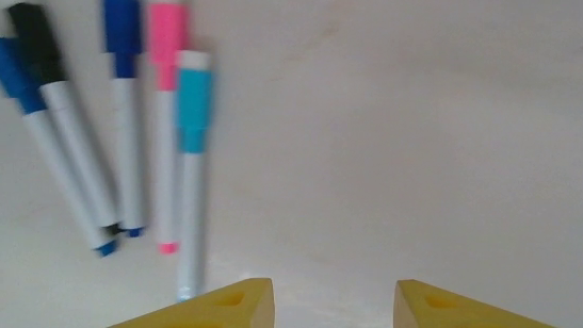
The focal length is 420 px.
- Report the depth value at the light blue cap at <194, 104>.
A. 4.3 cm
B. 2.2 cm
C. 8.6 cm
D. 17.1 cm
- D. 17.1 cm
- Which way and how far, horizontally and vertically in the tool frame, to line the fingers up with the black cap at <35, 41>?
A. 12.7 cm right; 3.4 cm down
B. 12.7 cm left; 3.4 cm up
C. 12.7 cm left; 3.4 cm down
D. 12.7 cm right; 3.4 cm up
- B. 12.7 cm left; 3.4 cm up
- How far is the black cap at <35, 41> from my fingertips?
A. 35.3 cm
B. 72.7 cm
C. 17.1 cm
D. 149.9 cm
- C. 17.1 cm
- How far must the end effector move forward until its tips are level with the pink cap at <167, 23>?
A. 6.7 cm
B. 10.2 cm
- B. 10.2 cm
